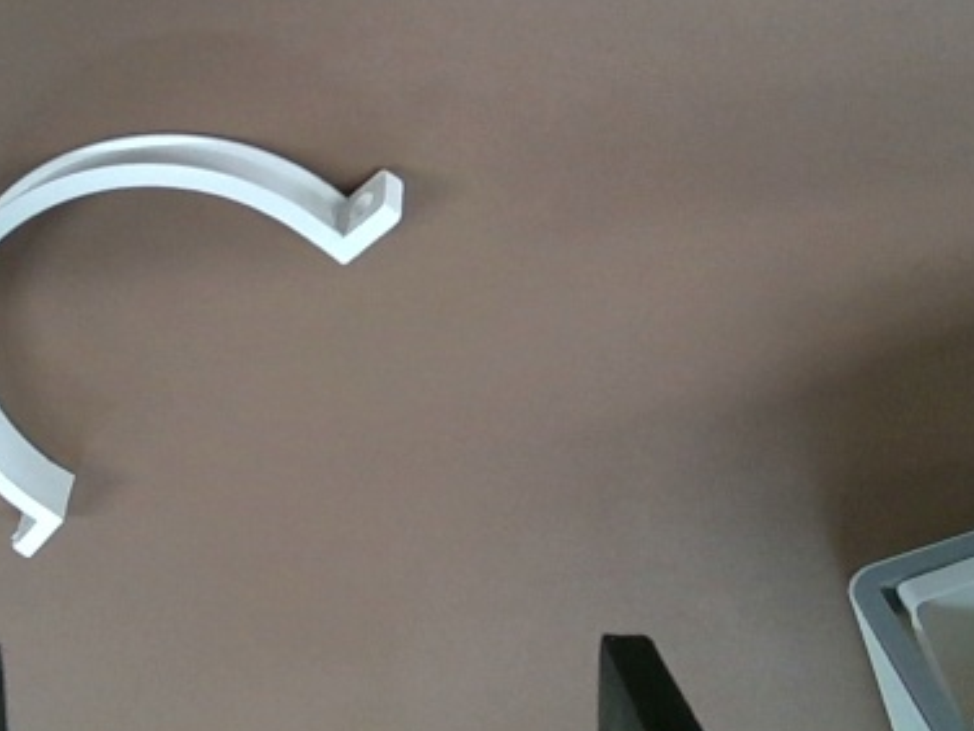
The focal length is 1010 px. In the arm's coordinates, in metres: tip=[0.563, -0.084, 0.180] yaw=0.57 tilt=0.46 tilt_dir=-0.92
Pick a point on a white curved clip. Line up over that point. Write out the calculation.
White curved clip: at (255, 177)
Spot straight below the gripper: (312, 200)
Error right in the picture ~ -0.017 m
Error up in the picture ~ 0.007 m
Picture right, in the arm's axes = (cos(yaw), sin(yaw)) = (cos(0.57), sin(0.57)) = (0.842, 0.540)
Picture up, in the arm's axes = (-sin(yaw), cos(yaw)) = (-0.540, 0.842)
Move = error right * picture right + error up * picture up = -0.017 * (0.842, 0.540) + 0.007 * (-0.540, 0.842) = (-0.018, -0.003) m
New position = tip + move = (0.563, -0.084) + (-0.018, -0.003) = (0.545, -0.087) m
Length of the move = sqrt((-0.018)**2 + (-0.003)**2) = 0.018 m
Already lined up (within 0.02 m)? 0.018 < 0.02, so yes
